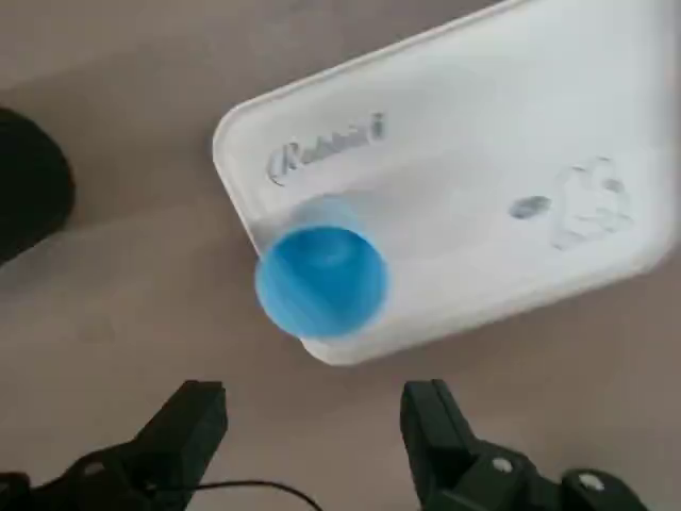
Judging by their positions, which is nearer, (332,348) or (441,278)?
(441,278)

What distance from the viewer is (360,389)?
37.6 cm

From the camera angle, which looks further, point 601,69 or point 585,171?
point 585,171

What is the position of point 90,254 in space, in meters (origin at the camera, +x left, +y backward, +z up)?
(0.190, -0.307, 0.004)

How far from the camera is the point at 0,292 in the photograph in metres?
0.316

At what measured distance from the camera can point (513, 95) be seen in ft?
0.899

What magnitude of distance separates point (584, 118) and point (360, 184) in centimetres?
16.2

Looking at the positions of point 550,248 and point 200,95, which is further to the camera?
point 550,248

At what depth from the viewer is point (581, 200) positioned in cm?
30.9

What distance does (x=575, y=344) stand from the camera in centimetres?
36.7

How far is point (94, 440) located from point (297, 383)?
20.4 cm

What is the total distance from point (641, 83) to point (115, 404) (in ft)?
1.594

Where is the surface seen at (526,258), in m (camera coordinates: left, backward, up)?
(-0.145, -0.327, 0.001)

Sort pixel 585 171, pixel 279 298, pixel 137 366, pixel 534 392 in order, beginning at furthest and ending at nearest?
pixel 534 392
pixel 137 366
pixel 585 171
pixel 279 298

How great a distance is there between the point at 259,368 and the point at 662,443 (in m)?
0.427

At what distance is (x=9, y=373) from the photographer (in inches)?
13.71

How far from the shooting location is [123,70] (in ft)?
0.841

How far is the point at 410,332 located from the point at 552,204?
0.151 meters

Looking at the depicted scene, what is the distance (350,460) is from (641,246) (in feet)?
1.072

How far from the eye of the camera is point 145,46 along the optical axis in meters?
0.251

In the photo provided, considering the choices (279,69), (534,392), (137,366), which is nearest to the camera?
(279,69)

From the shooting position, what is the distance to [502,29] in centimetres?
25.6

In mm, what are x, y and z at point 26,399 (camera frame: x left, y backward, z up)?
(281, -361, -124)
